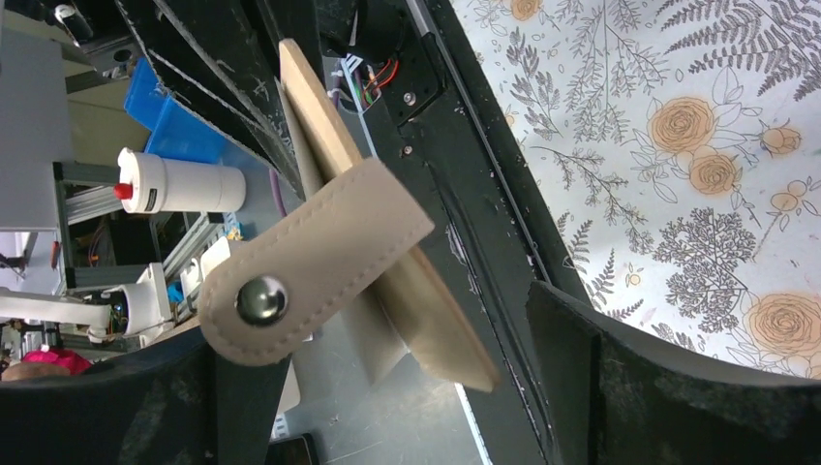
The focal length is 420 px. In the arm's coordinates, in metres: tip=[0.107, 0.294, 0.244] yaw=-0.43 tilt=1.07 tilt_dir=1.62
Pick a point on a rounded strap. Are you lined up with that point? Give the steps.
Rounded strap: pixel (320, 256)
Where the gripper would land if it went straight down: (612, 263)
Error right in the image ~ 0.031 m, after correcting for the viewing angle (in raw pixels, the point is left of the landing spot)
Error up in the image ~ 0.013 m
Image right, in the arm's axes = (cos(yaw), sin(yaw)) = (cos(-0.43), sin(-0.43)) = (0.909, -0.417)
Image up, in the arm's axes = (-sin(yaw), cos(yaw)) = (0.417, 0.909)
Move = error right * image right + error up * image up = 0.031 * (0.909, -0.417) + 0.013 * (0.417, 0.909) = (0.034, -0.001) m
Target = tip + move = (0.107, 0.294) + (0.034, -0.001) = (0.141, 0.293) m
Length of the move = sqrt(0.034**2 + (-0.001)**2) = 0.034 m
Lined up (within 0.02 m)? 0.034 >= 0.02, so no
